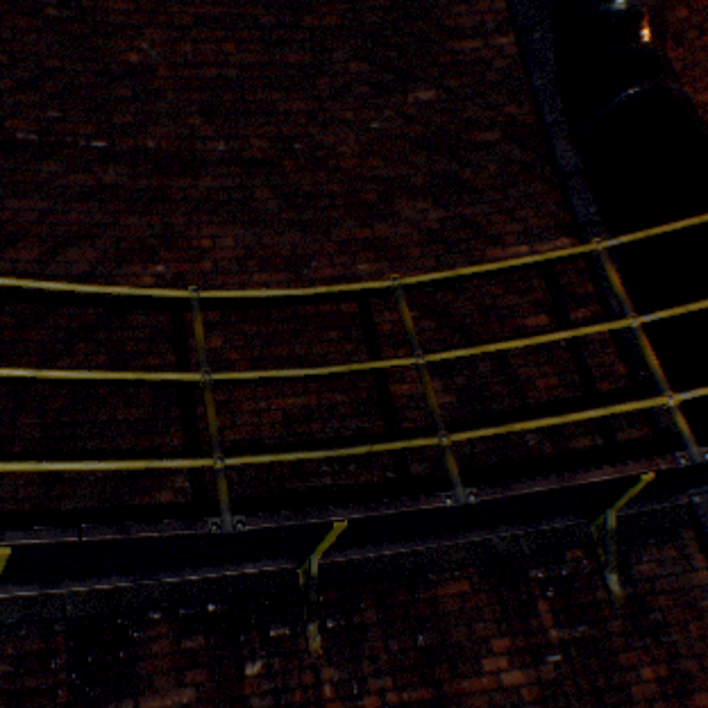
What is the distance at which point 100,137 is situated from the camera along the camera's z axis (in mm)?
4860

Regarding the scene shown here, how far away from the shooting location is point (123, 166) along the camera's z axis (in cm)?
491

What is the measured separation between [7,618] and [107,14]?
407 centimetres

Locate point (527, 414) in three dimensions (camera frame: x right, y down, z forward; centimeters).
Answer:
(111, 40, 518)

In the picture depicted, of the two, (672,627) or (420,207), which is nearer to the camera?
(672,627)

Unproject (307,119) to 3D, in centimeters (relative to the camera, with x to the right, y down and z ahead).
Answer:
(-39, -176, 545)

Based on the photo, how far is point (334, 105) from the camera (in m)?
5.52

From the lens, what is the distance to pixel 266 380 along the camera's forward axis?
195 inches

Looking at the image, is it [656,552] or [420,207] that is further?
[420,207]

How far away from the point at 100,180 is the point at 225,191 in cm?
90

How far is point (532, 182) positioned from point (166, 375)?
336 centimetres

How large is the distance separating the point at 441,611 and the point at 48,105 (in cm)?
419

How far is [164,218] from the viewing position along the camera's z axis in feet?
16.4

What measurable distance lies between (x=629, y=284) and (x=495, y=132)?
58.2 inches

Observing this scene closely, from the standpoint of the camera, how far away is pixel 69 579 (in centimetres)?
382

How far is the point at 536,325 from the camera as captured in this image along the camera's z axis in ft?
17.8

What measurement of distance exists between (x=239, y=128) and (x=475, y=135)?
177 centimetres

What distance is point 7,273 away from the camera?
14.3 ft

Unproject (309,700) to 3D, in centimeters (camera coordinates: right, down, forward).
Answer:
(-29, 197, 415)

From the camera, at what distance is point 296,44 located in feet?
18.0
